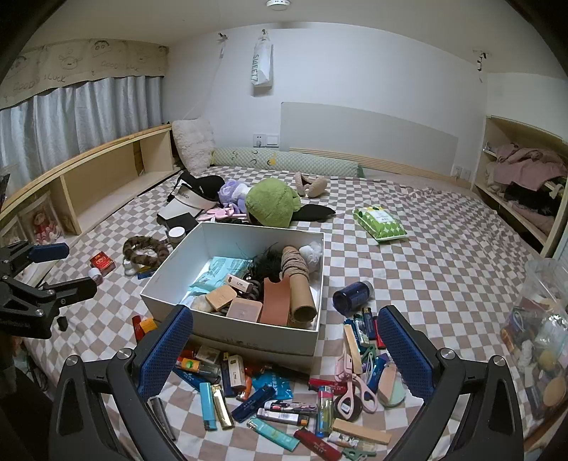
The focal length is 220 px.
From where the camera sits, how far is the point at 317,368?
34.4cm

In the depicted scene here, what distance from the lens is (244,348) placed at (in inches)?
12.99

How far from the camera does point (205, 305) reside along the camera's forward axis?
0.394 m

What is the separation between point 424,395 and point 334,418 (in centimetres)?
28.9

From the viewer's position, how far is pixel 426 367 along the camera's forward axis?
2.44 inches

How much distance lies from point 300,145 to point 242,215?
77.3 cm

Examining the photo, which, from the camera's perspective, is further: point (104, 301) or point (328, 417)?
point (104, 301)

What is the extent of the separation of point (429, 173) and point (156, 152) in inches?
69.06

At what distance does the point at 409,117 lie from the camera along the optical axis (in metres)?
1.035

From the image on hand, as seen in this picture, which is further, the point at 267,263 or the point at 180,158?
the point at 180,158

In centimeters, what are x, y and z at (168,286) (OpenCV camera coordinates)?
(-25.0, 9.1, 41.4)

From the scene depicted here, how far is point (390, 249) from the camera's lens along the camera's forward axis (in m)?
0.648

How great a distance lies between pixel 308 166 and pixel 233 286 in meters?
0.972

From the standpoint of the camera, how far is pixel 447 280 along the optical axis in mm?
517

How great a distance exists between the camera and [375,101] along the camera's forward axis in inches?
40.66

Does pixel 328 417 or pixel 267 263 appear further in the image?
pixel 267 263

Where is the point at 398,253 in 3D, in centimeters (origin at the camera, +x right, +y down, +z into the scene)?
(35.6, 3.0, 63.0)
